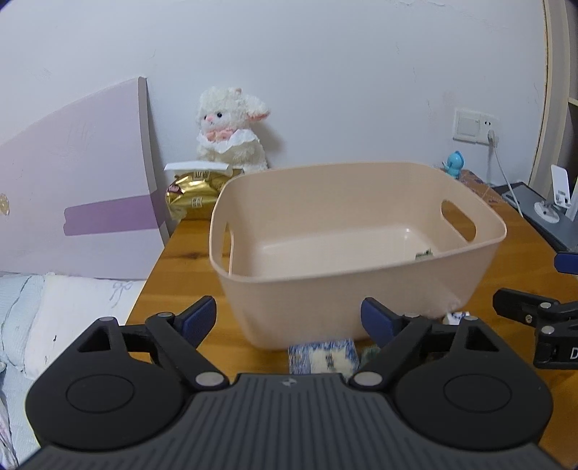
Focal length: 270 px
**Question:** Say the depth of pixel (260,38). Measure in centimeters.
**Answer:** 48.2 cm

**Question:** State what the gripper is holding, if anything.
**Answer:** The gripper does not appear to be holding anything.

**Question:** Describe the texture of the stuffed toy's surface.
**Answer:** Fluffy and curly

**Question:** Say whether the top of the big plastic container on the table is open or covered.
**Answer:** Open

